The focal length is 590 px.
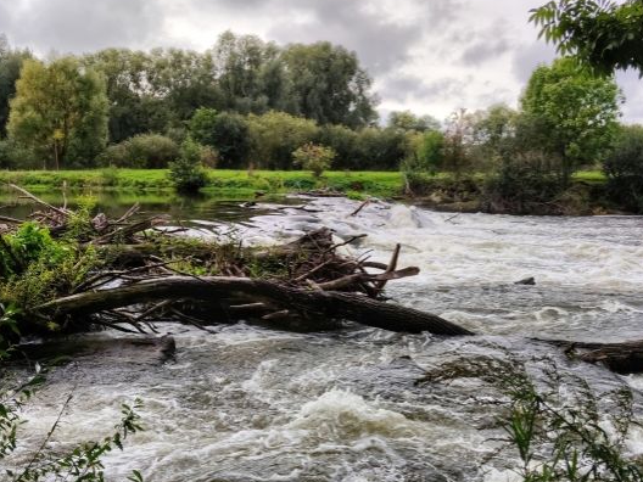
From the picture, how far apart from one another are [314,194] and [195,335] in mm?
23463

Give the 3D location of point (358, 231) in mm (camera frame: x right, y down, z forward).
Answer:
(1233, -298, 19349)

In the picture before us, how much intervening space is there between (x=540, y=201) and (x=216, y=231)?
21.9 m

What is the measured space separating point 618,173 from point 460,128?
35.1 feet

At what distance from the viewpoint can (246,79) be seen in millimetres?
75698

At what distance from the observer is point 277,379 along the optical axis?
610 centimetres

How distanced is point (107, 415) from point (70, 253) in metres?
3.03

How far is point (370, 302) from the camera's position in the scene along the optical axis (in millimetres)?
7592

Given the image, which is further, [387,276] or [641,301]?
[641,301]

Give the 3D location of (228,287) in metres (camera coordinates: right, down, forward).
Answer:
(-1.10, 0.56, 7.26)

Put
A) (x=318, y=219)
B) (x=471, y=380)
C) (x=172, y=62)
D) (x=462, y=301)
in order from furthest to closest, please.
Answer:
1. (x=172, y=62)
2. (x=318, y=219)
3. (x=462, y=301)
4. (x=471, y=380)

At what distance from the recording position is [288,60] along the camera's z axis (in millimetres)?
81343

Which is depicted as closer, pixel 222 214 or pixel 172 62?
pixel 222 214

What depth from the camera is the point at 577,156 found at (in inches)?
1418

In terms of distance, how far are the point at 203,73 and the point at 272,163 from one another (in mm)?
24839

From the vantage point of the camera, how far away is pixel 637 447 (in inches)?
171

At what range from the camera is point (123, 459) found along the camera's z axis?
438 centimetres

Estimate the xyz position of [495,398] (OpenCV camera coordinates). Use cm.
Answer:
(164, 149, 544)

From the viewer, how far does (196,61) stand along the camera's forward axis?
250 feet

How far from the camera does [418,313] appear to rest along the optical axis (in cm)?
771

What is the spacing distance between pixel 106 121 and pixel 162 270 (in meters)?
50.9

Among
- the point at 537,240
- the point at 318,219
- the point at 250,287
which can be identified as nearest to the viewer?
the point at 250,287
